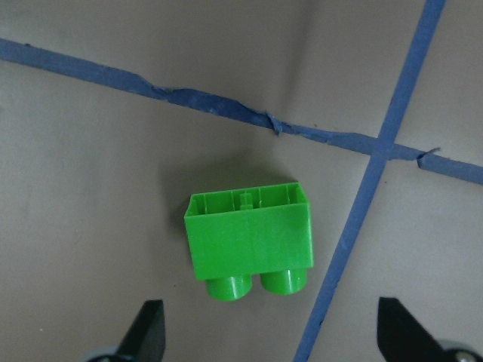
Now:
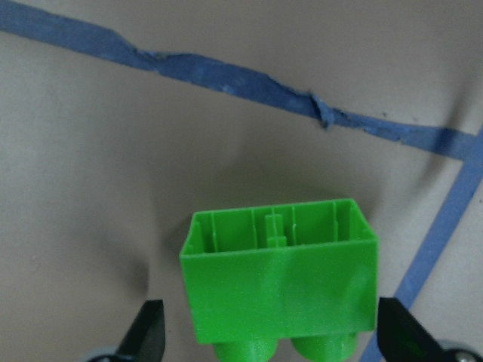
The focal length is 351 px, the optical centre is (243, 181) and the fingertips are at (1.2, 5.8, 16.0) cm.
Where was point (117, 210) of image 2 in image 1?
[138, 194]
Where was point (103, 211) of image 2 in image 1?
[128, 195]
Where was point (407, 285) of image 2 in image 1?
[343, 245]
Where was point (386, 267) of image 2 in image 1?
[327, 231]
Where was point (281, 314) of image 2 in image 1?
[252, 255]
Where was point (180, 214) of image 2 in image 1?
[182, 197]
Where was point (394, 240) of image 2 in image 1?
[330, 211]
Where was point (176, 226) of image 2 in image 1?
[179, 205]
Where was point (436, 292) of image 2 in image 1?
[364, 250]
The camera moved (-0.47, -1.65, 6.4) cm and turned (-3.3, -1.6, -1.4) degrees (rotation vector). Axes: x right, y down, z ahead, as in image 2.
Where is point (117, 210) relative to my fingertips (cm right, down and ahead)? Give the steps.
Same point in image 1: (138, 194)
Lens distortion: small
Without the rotation = (138, 194) rotated by (3.3, 1.6, 1.4) degrees = (149, 171)
Disparity in y = 171 - 210 = -39 px
Pixels from centre = 171 - 181 = -10 px
Depth = (focal length × move down - pixels from centre × move ahead) / disparity = (351 × (-1.65) - (-10) × 6.4) / (-39) = (-579.15 - (-64)) / (-39) = -515.15 / (-39) = 13.2 cm
Right of the camera = (x - centre x) × depth / focal length = (117 - 243) × 13.2 / 351 = -4.7 cm
Down from the camera = (y - centre y) × depth / focal length = (210 - 181) × 13.2 / 351 = 1.1 cm
Offset = (right, down, depth) - fingertips = (-4.7, 1.1, 13.2) - (1.2, 5.8, 16.0) = (-5.9, -4.7, -2.8) cm
Is that point where the fingertips would close? no
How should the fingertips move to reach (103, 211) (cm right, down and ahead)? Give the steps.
Same point in image 1: (128, 195)
Lens distortion: small
Without the rotation = (128, 195) rotated by (3.3, 1.6, 1.4) degrees = (139, 172)
Disparity in y = 172 - 211 = -39 px
Pixels from centre = 172 - 181 = -9 px
Depth = (focal length × move down - pixels from centre × move ahead) / disparity = (351 × (-1.65) - (-9) × 6.4) / (-39) = (-579.15 - (-57.6)) / (-39) = -521.55 / (-39) = 13.4 cm
Right of the camera = (x - centre x) × depth / focal length = (103 - 243) × 13.4 / 351 = -5.3 cm
Down from the camera = (y - centre y) × depth / focal length = (211 - 181) × 13.4 / 351 = 1.1 cm
Offset = (right, down, depth) - fingertips = (-5.3, 1.1, 13.4) - (1.2, 5.8, 16.0) = (-6.5, -4.7, -2.6) cm
Is that point where the fingertips would close? no
